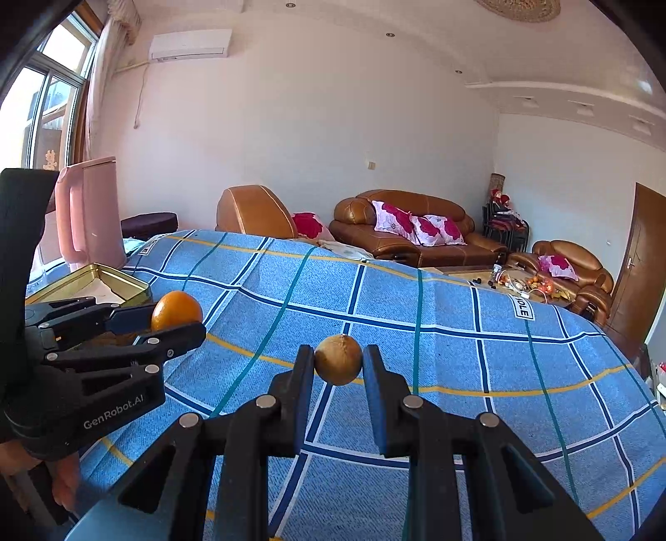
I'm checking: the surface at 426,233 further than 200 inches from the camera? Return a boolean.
false
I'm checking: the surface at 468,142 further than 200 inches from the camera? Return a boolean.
false
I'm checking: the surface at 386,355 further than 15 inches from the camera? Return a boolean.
false
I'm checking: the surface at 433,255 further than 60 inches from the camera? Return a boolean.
true
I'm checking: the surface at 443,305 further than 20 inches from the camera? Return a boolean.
false
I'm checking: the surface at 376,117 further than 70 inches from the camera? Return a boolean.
true
